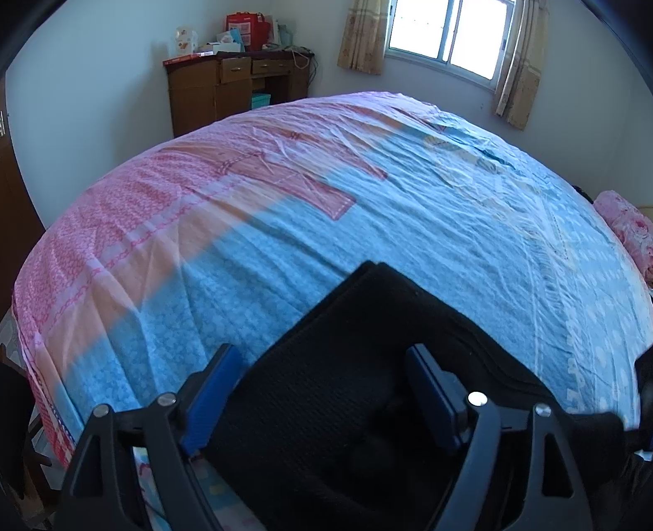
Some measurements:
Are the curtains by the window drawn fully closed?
No, they are pulled apart and light is coming through the glass.
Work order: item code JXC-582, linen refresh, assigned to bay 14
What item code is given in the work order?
The item code given is JXC-582.
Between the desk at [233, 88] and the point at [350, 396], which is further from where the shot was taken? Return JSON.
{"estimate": "desk"}
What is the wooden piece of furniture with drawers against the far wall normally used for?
It is normally used as a work surface for writing or studying, with drawers for storing things.
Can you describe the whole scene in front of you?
You are in a bedroom, looking across a large bed with a blue and pink patterned cover, with a piece of black fabric lying near your grippers. Against the far wall there is a wooden desk with a red bag and other items on top. A bright window with beige curtains is to the right of the desk.
